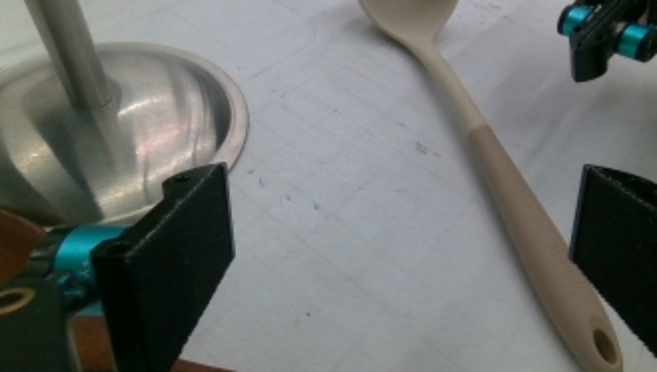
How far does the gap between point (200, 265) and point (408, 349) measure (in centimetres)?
11.3

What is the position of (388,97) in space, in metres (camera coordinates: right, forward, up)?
(0.038, 0.271, 0.056)

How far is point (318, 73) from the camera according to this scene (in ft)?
0.920

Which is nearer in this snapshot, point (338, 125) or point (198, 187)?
point (198, 187)

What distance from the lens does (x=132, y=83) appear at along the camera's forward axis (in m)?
0.250

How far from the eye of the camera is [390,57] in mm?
298

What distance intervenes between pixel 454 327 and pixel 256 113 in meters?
0.155

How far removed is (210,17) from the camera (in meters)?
0.310

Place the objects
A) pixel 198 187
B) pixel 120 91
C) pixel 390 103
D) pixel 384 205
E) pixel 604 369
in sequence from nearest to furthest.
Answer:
1. pixel 198 187
2. pixel 604 369
3. pixel 384 205
4. pixel 120 91
5. pixel 390 103

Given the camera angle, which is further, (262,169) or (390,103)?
(390,103)

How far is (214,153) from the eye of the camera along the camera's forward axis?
226 millimetres

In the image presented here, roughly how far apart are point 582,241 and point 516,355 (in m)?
0.099

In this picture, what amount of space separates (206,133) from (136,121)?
0.118 feet

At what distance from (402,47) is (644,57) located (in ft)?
0.516

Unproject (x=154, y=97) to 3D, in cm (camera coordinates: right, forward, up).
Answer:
(-9.6, 24.5, 5.0)

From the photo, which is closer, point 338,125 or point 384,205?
point 384,205

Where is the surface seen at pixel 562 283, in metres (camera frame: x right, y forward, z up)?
(0.099, 0.178, -0.041)

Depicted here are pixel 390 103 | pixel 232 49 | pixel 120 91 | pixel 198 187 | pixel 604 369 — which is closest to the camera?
pixel 198 187

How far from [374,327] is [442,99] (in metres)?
0.159

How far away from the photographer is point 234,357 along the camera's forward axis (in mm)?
167

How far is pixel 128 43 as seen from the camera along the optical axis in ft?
0.915

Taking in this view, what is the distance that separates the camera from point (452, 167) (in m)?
0.237

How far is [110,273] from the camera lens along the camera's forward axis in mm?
67
